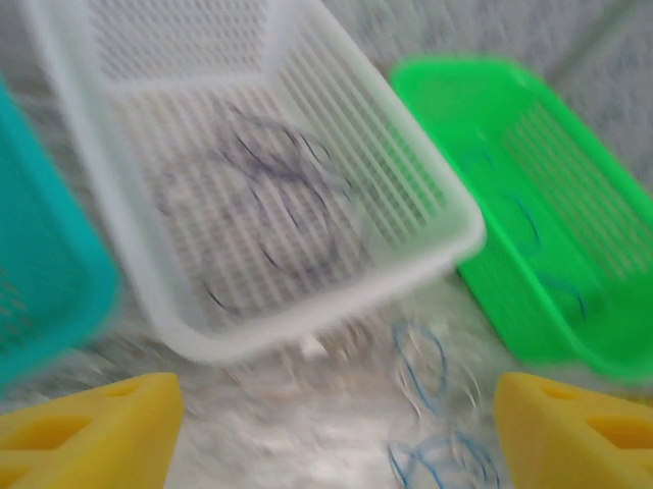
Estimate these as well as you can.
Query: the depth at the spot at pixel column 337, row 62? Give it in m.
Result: 0.407
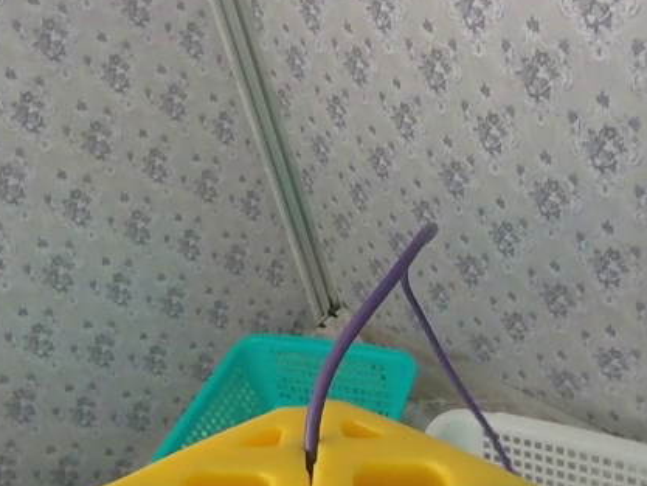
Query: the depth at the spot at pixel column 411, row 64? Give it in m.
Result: 0.643
